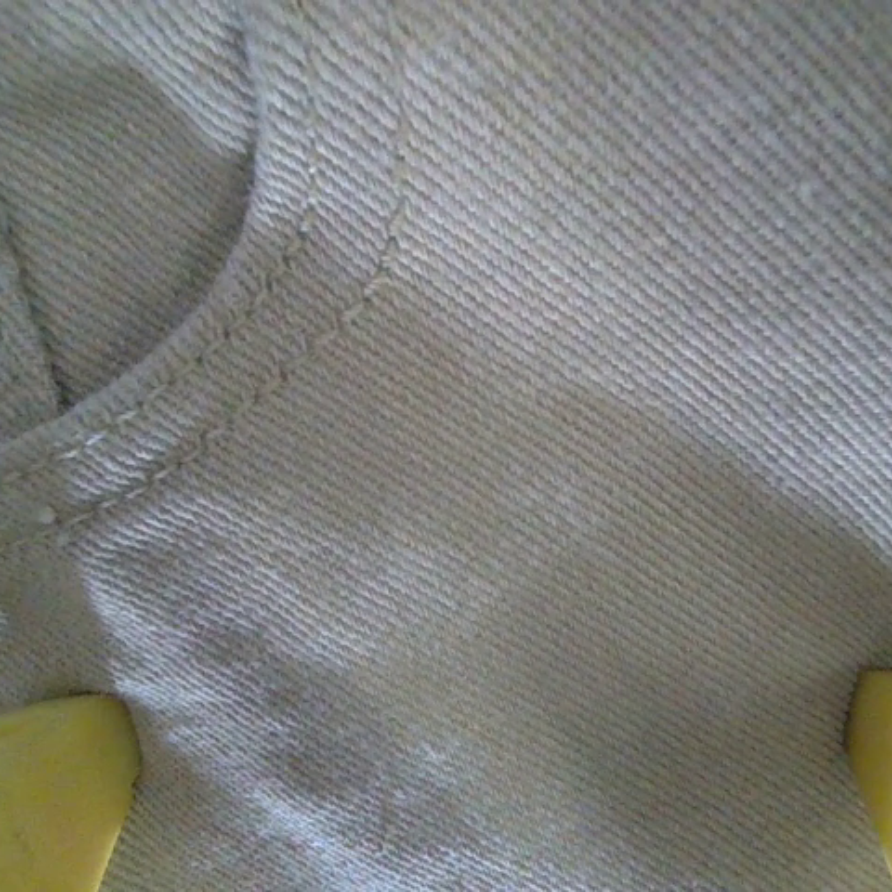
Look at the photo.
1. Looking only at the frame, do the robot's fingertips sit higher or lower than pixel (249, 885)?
higher
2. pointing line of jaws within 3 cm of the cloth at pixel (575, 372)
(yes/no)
no
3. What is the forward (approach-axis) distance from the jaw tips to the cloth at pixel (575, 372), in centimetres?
0.9 cm
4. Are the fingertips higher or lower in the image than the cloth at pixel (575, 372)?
lower
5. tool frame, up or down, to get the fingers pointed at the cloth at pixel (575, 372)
up
